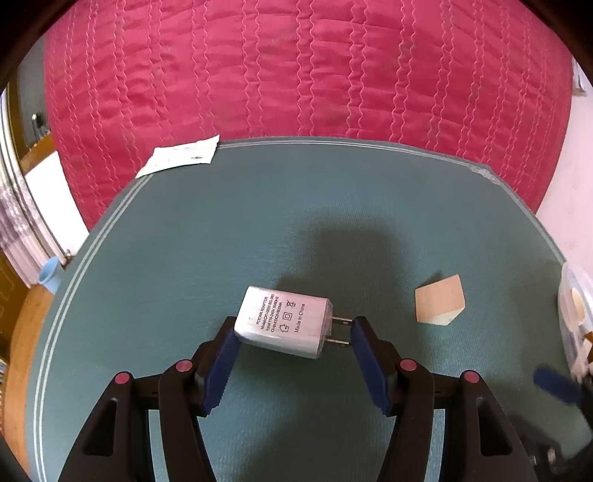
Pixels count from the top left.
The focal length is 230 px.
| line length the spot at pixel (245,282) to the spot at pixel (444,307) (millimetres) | 148 |
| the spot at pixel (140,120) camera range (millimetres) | 339 |
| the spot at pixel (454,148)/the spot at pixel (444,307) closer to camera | spot at pixel (444,307) |
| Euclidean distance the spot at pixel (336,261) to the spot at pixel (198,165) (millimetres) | 275 |
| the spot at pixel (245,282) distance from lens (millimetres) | 171 |
